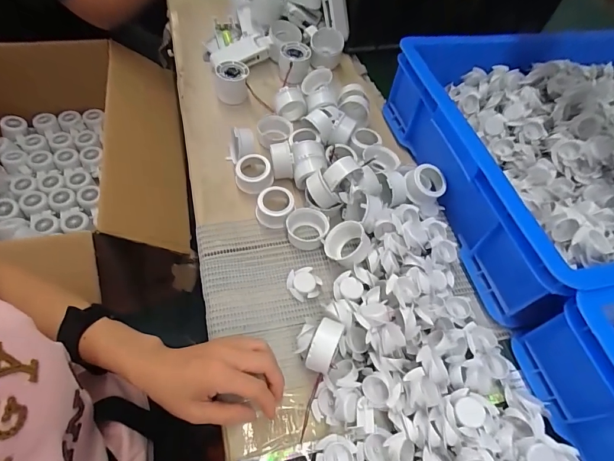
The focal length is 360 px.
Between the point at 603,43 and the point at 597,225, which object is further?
the point at 603,43

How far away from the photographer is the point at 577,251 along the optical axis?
0.40 meters

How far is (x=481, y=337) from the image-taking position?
0.42 m

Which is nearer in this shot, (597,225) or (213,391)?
(213,391)

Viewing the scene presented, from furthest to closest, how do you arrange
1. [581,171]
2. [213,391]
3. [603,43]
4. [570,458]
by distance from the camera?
[603,43] > [581,171] > [570,458] > [213,391]

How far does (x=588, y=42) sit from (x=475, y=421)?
66.2 centimetres

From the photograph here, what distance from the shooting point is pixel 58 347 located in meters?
0.24

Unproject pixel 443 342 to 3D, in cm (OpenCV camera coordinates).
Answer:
(13.7, 11.4, 37.5)

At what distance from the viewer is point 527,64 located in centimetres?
63.3

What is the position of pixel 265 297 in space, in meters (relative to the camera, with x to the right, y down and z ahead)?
(-0.050, 0.080, 0.426)

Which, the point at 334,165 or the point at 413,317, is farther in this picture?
the point at 334,165

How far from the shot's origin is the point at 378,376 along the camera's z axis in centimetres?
35.6

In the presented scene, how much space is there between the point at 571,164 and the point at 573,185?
0.03 meters

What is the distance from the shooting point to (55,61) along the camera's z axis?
83.3 centimetres

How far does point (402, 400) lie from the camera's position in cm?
35.5

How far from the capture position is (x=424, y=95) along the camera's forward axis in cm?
51.3

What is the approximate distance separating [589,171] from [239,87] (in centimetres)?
51.9

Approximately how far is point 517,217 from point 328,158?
0.24 m

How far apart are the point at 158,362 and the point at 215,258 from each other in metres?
0.15

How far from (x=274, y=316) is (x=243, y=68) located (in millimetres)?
399

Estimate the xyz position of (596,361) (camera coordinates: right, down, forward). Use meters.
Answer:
(0.249, 0.114, 0.327)

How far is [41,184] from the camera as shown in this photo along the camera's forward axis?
31.79 inches

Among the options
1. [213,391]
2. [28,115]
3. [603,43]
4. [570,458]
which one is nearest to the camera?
[213,391]
